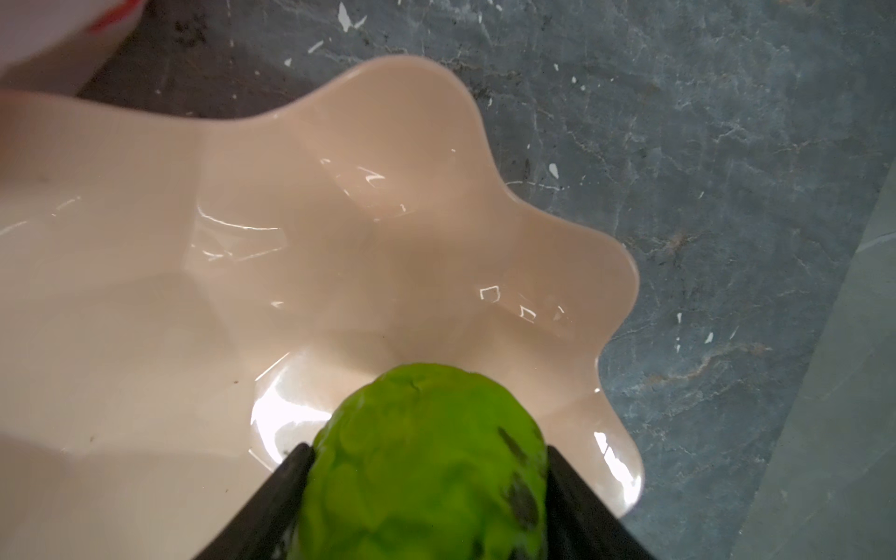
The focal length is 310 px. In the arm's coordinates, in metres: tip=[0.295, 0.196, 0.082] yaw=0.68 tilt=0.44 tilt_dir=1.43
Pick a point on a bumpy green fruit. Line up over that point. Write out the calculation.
Bumpy green fruit: pixel (426, 484)
Going straight down, the gripper lands at: (378, 359)
Error right in the picture ~ -0.009 m (measured parallel to the ground, though from here the point appears right of the landing spot)
Error up in the picture ~ 0.016 m (measured parallel to the ground, though from here the point appears below the landing spot)
Picture right, in the arm's axes = (cos(yaw), sin(yaw)) = (cos(0.68), sin(0.68)) = (0.778, 0.629)
Picture up, in the arm's axes = (-sin(yaw), cos(yaw)) = (-0.629, 0.778)
Move = error right * picture right + error up * picture up = -0.009 * (0.778, 0.629) + 0.016 * (-0.629, 0.778) = (-0.017, 0.007) m
New position = tip + move = (0.295, 0.196) + (-0.017, 0.007) = (0.278, 0.203) m
Length of the move = sqrt((-0.017)**2 + 0.007**2) = 0.018 m
Lined up to begin with (within 0.02 m)? 0.018 < 0.02, so yes
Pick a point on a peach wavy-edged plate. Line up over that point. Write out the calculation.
Peach wavy-edged plate: pixel (339, 218)
Going straight down, the gripper lands at: (378, 359)
Error right in the picture ~ -0.019 m
Error up in the picture ~ 0.067 m
Picture right, in the arm's axes = (cos(yaw), sin(yaw)) = (cos(0.68), sin(0.68)) = (0.778, 0.629)
Picture up, in the arm's axes = (-sin(yaw), cos(yaw)) = (-0.629, 0.778)
Move = error right * picture right + error up * picture up = -0.019 * (0.778, 0.629) + 0.067 * (-0.629, 0.778) = (-0.057, 0.040) m
New position = tip + move = (0.295, 0.196) + (-0.057, 0.040) = (0.238, 0.236) m
Length of the move = sqrt((-0.057)**2 + 0.040**2) = 0.070 m
Lined up to begin with (within 0.02 m)? 0.070 >= 0.02, so no
